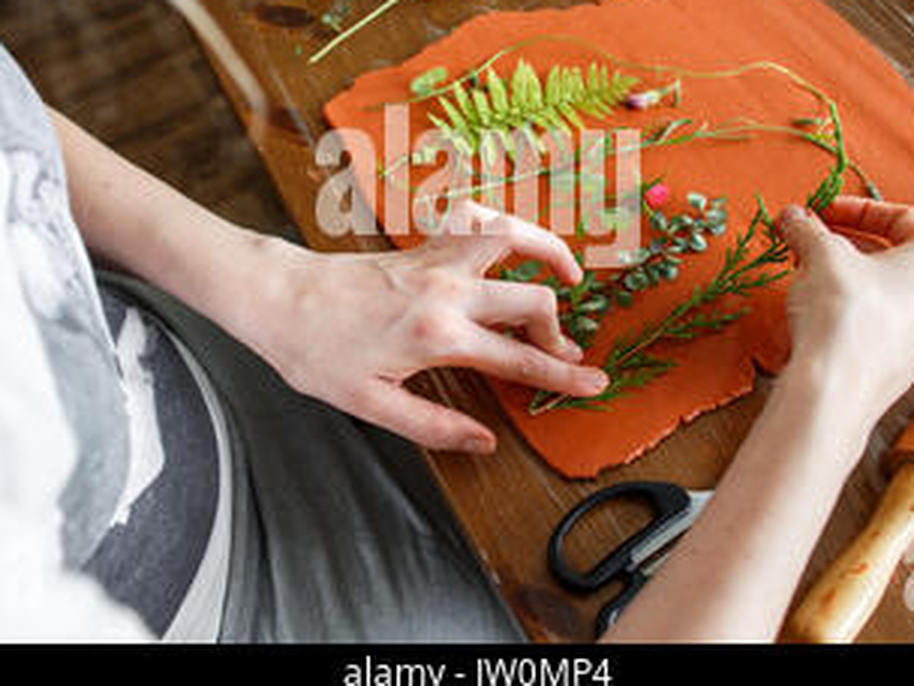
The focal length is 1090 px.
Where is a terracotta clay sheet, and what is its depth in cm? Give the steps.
Location: (738, 173)
Edges: (401, 245), (882, 58)
Size in pixels = √((882 − 401)² + (245 − 58)²) = 516 px
Actual size ≈ 30.6 cm
Distance = focal length × actual size ÷ size in pixels = 1090 × 30.6 ÷ 516 = 64.6 cm
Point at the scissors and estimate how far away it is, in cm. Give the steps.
Location: (632, 549)
Edges: (569, 588), (711, 491)
Size in pixels = √((711 − 569)² + (588 − 491)²) = 172 px
Actual size ≈ 7.8 cm
Distance = focal length × actual size ÷ size in pixels = 1090 × 7.8 ÷ 172 = 49.4 cm
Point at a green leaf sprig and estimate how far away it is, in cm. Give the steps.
Location: (687, 317)
Edges: (533, 413), (780, 242)
Size in pixels = √((780 − 533)² + (413 − 242)²) = 300 px
Actual size ≈ 15.6 cm
Distance = focal length × actual size ÷ size in pixels = 1090 × 15.6 ÷ 300 = 56.7 cm
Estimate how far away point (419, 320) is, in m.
0.528
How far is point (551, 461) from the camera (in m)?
0.527
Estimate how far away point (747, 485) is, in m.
0.476
